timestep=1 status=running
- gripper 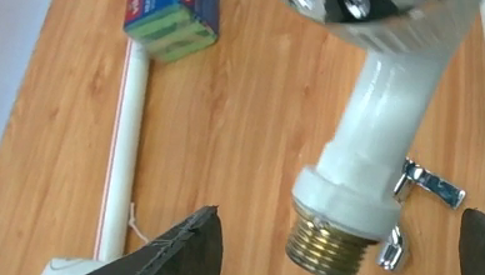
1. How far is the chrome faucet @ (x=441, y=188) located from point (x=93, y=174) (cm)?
Looks like 39.0 cm.
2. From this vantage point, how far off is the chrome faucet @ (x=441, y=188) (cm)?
About 36.8 cm.
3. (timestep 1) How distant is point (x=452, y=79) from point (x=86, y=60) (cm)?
Around 46.9 cm.
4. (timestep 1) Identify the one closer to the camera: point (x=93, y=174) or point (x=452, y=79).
Point (x=452, y=79), it seems.
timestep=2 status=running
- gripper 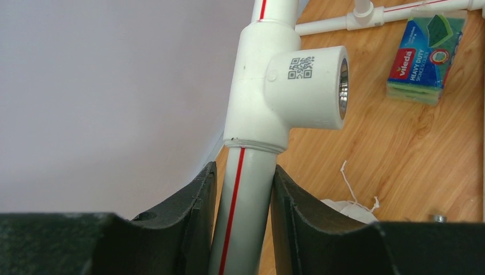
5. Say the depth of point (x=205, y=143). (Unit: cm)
The camera is 61.4 cm from point (x=205, y=143).
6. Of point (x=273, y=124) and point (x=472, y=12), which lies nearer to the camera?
I'd say point (x=273, y=124).
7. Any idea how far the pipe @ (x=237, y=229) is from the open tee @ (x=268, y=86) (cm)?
About 6.6 cm.
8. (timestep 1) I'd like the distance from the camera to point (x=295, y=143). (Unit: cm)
Somewhere near 47.9 cm.
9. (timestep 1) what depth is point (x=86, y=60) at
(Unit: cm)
I'd estimate 71.6 cm.
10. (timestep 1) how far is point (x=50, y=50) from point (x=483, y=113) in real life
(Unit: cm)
Looks like 58.6 cm.
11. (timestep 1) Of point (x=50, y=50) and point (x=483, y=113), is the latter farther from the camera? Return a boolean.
False
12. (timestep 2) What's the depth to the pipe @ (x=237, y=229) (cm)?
That's 11.0 cm.
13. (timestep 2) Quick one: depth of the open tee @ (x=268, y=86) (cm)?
About 11.2 cm from the camera.
